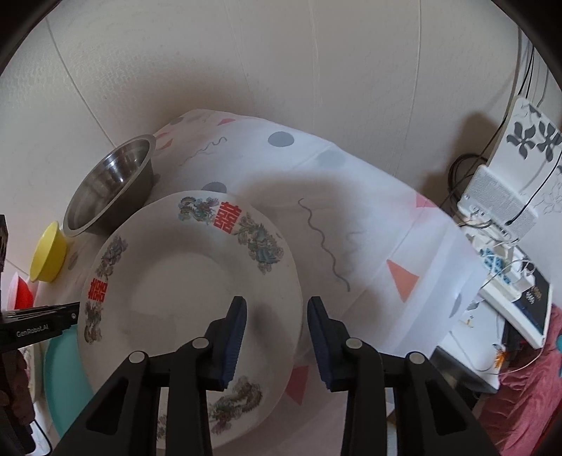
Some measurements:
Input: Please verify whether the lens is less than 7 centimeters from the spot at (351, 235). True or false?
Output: False
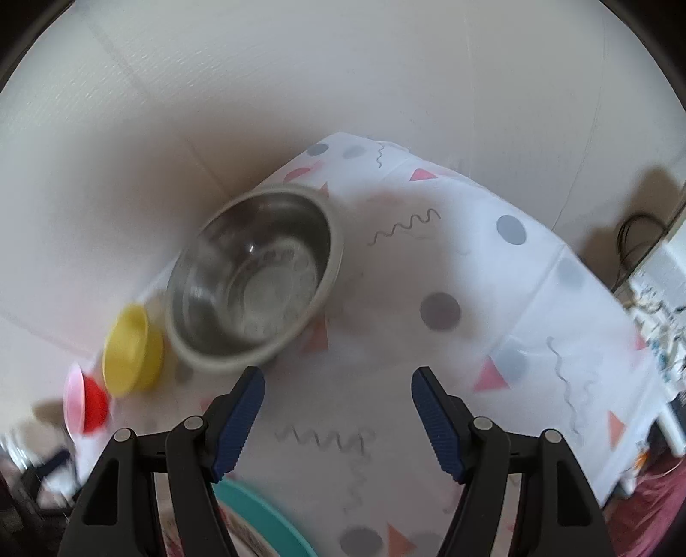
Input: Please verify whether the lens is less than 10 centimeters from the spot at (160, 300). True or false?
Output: False
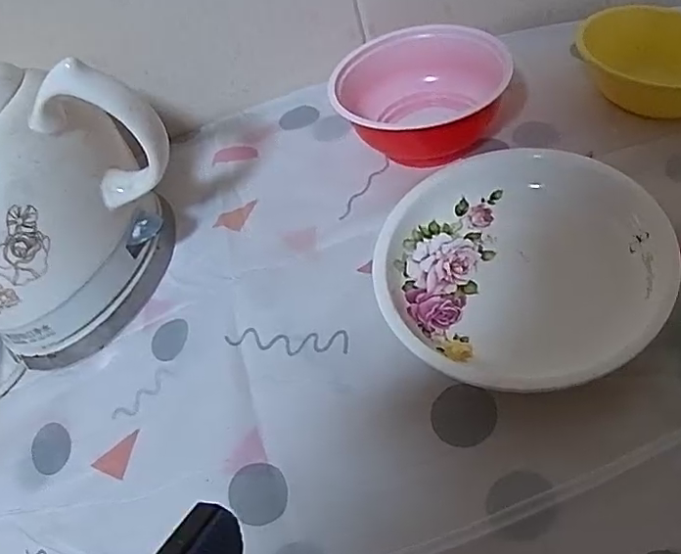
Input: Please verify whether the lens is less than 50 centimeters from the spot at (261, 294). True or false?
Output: True
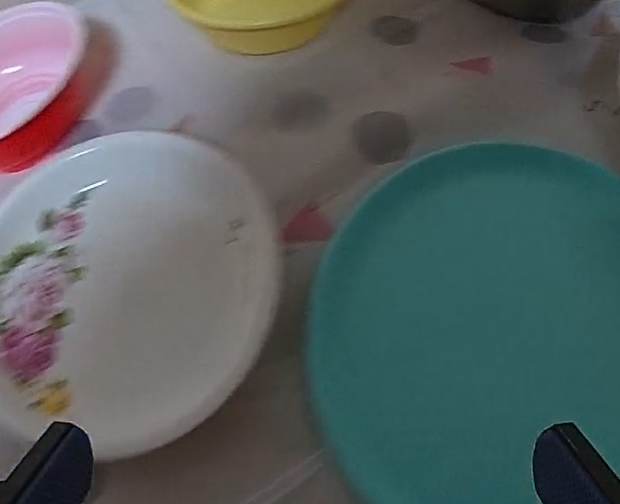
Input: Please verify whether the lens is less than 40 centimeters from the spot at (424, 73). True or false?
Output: True
